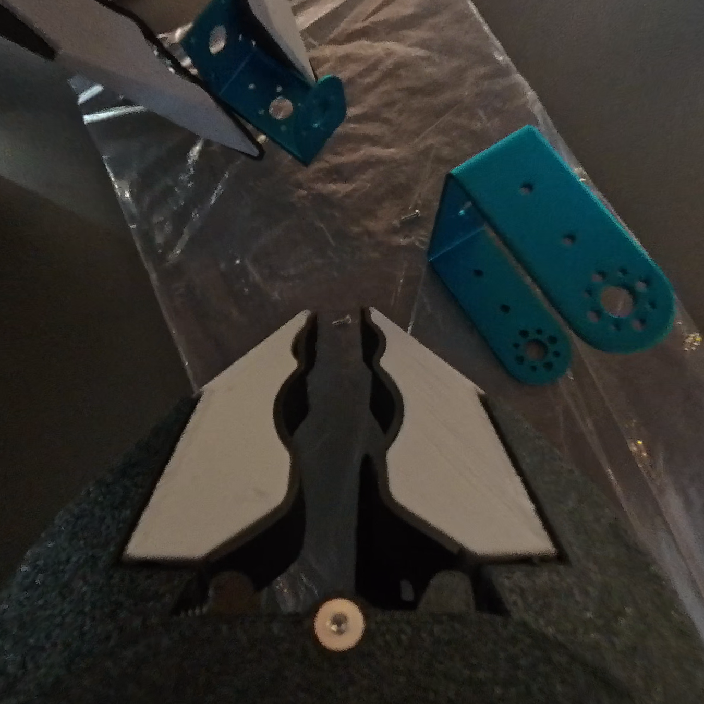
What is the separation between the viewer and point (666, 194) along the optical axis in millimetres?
165

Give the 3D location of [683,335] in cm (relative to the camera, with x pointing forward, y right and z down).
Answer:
(15.3, 11.9, -0.6)

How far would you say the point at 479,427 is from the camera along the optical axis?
3.41 inches

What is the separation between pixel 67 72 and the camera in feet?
0.641

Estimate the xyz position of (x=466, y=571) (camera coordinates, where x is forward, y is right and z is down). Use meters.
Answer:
(0.062, 0.017, 0.033)

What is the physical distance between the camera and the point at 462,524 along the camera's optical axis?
0.067 m

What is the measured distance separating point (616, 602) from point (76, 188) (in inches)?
8.92

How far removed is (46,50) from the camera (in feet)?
0.397

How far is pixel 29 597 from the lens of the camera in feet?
0.186

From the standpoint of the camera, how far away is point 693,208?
16.3cm

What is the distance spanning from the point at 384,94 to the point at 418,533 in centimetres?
18.1

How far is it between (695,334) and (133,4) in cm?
28.3

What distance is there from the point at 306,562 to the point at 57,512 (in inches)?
3.78

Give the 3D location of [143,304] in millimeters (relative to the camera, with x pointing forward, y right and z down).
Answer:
(170, -85, -19)

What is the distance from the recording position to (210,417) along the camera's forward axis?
3.47 inches

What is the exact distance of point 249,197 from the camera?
176 millimetres
